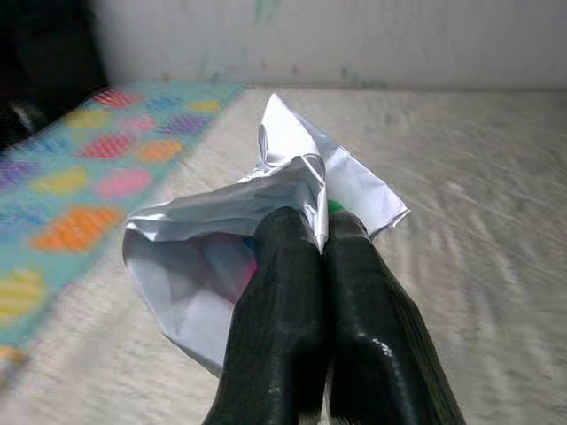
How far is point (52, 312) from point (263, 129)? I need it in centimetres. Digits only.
51.2
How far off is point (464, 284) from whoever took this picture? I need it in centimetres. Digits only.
50.8
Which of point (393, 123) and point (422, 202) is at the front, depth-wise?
point (422, 202)
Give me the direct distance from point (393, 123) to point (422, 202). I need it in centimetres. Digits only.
38.0
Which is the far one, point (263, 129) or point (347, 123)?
point (347, 123)
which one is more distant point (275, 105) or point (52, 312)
point (52, 312)
